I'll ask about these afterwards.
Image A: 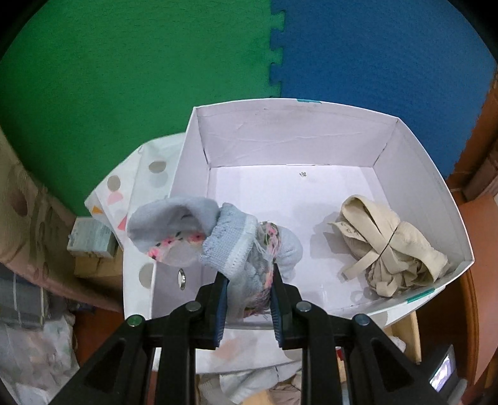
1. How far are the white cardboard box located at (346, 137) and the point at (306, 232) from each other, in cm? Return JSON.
{"answer_cm": 16.2}
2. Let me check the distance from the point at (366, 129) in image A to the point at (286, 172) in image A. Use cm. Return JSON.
{"answer_cm": 15.1}
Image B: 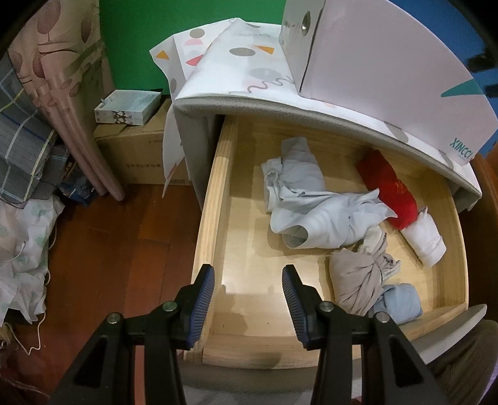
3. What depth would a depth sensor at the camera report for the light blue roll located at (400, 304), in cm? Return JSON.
{"answer_cm": 15.1}
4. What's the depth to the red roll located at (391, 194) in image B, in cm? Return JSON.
{"answer_cm": 24.0}
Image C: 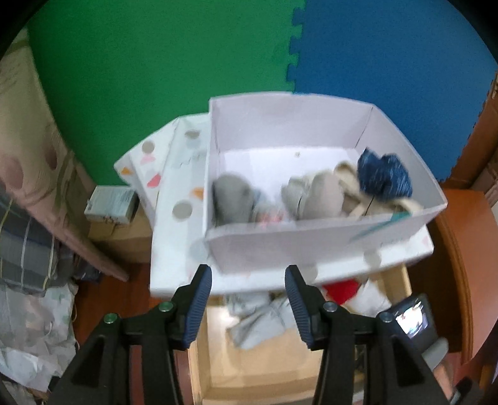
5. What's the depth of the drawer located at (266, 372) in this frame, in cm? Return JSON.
{"answer_cm": 25.5}
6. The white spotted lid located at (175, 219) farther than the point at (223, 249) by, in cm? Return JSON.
{"answer_cm": 10.4}
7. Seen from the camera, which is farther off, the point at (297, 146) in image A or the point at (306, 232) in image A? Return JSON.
{"answer": "point at (297, 146) in image A"}
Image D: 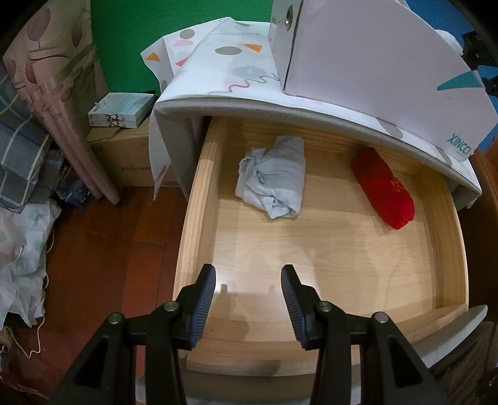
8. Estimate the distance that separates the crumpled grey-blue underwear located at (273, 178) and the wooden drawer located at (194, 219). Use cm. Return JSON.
{"answer_cm": 11.3}
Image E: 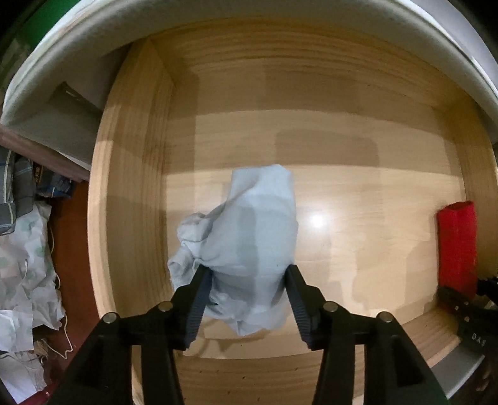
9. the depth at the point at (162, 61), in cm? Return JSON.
{"answer_cm": 12.8}
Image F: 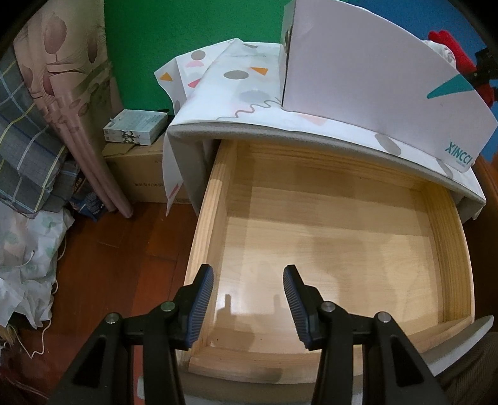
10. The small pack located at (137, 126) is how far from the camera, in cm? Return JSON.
{"answer_cm": 47.8}
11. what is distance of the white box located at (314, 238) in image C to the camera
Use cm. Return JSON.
{"answer_cm": 17.5}
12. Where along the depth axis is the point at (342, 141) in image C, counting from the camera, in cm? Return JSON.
{"answer_cm": 37.3}
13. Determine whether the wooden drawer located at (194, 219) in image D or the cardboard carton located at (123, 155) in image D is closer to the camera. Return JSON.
{"answer": "wooden drawer"}
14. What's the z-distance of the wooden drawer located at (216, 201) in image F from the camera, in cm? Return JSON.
{"answer_cm": 19.0}
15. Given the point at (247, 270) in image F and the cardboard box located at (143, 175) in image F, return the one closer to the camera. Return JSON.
{"answer": "point at (247, 270) in image F"}
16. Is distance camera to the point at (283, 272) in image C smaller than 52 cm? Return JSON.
{"answer": true}
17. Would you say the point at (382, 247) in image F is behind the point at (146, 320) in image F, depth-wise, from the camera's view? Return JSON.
{"answer": true}
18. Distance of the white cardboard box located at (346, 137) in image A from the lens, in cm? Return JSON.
{"answer_cm": 26.5}
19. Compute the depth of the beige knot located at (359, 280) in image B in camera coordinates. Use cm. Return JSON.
{"answer_cm": 17.7}
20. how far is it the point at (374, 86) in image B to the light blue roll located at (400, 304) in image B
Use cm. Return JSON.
{"answer_cm": 22.9}
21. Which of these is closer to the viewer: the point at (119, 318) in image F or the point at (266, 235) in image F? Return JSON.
{"answer": "point at (119, 318) in image F"}
